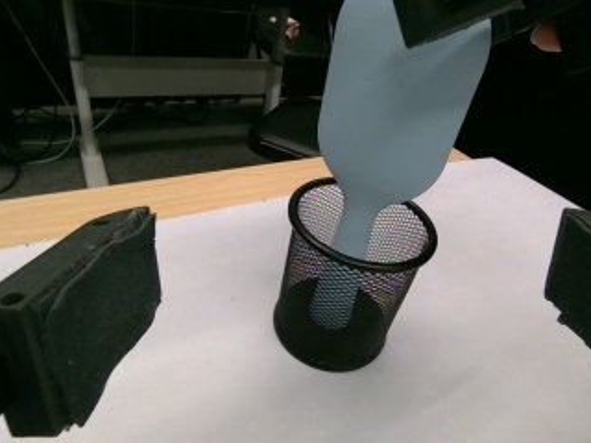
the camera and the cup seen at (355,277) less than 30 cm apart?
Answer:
Yes
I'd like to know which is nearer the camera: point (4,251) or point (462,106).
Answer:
Point (462,106)
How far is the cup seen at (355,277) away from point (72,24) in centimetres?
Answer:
143.4 cm
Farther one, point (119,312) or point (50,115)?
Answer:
Point (50,115)
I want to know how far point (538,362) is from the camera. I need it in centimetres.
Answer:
29.0 cm
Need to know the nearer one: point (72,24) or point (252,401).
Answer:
Point (252,401)
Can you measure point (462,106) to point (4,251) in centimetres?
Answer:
33.0 cm
